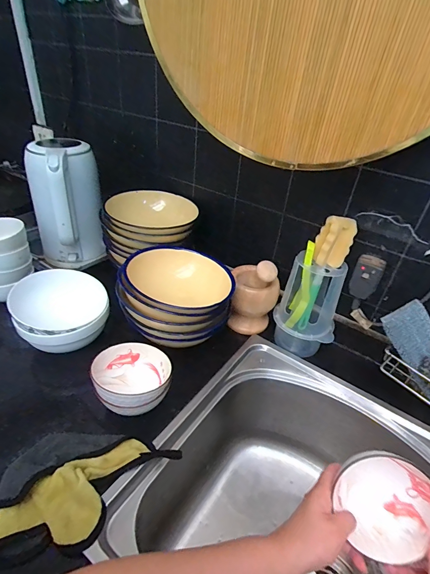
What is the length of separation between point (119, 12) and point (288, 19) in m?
0.25

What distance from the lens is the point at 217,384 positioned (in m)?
0.55

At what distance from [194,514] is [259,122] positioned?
1.983ft

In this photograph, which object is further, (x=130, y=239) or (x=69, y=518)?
(x=130, y=239)

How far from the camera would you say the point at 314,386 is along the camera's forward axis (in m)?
0.58

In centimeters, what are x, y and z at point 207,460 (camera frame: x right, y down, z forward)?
(-1.4, 30.6, 57.2)

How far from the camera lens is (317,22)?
0.36 m

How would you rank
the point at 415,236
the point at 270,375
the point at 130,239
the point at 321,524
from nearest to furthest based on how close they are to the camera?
the point at 321,524 < the point at 415,236 < the point at 270,375 < the point at 130,239

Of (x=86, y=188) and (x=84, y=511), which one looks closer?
(x=84, y=511)

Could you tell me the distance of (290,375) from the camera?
0.59 metres

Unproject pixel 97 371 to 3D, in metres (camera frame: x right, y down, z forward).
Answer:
(-0.174, 0.125, 0.483)

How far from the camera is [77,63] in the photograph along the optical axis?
0.74m

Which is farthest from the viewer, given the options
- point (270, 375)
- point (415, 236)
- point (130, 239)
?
point (130, 239)

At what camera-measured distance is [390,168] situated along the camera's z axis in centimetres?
49.5

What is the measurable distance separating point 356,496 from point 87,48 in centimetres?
96.6

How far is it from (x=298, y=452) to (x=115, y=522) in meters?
0.38

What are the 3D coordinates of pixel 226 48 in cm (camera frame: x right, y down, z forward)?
(1.4, -29.7, 40.5)

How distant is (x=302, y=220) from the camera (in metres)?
0.62

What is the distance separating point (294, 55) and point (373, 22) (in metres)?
0.09

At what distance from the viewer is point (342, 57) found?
0.37 metres

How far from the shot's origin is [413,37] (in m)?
0.34

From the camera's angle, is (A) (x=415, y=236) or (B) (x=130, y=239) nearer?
(A) (x=415, y=236)

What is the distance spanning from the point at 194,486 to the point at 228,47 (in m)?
0.66
